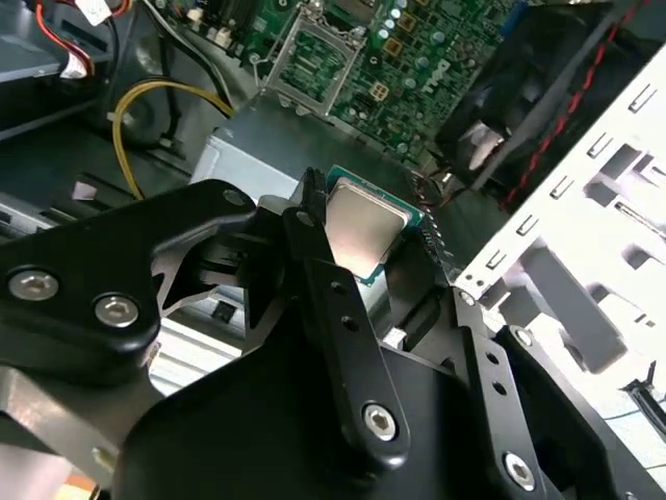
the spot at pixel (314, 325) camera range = 7.7 cm
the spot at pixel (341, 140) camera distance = 31.5 cm
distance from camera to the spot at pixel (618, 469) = 8.2 cm
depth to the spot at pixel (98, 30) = 30.0 cm
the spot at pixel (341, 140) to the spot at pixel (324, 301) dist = 25.1 cm
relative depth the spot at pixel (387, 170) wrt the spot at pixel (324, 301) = 23.3 cm
